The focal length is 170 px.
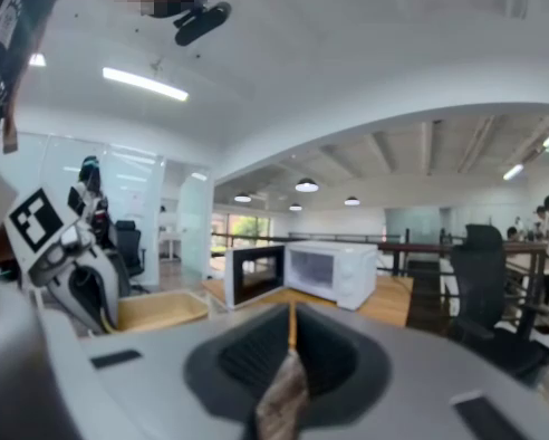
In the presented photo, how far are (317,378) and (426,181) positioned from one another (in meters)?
6.658

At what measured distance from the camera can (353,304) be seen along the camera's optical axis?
22.55 inches

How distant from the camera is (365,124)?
1.362m

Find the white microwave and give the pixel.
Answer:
(333, 270)

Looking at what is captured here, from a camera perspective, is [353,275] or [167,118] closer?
[353,275]

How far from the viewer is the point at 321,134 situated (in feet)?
5.603

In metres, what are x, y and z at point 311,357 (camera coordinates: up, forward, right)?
(-0.080, 0.079, 0.020)

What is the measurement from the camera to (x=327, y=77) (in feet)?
5.473

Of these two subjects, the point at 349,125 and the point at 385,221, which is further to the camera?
the point at 385,221

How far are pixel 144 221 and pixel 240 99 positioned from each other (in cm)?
282.7

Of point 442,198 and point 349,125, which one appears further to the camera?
point 442,198

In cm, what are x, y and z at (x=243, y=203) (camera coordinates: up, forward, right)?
(63.8, 659.4, -121.3)

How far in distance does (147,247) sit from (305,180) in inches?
138.27

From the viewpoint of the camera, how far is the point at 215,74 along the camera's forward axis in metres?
2.146

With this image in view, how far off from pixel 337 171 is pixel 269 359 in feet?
19.534

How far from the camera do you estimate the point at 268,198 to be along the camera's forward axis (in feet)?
22.860

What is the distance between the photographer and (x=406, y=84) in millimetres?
1035

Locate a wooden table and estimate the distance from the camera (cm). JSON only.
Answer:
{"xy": [400, 304], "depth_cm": 57.9}

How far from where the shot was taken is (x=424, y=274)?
1.031 metres
